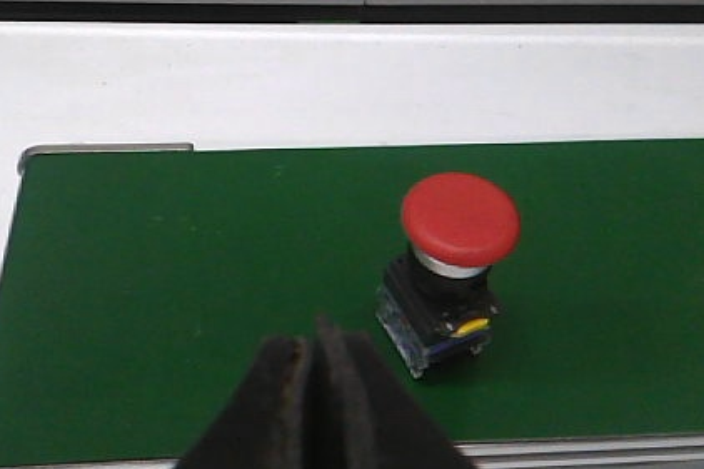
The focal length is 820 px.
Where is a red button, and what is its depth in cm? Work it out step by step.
Position in the image: (461, 219)
Opposite edges: (402, 219), (519, 219)
Size in the image = 519 - 402 = 117 px
True size ≈ 3.7 cm
Distance = focal length · true size / size in the image = 820 · 3.7 / 117 = 25.9 cm
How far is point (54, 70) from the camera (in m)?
0.52
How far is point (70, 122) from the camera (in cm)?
48.9
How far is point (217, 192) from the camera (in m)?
0.37
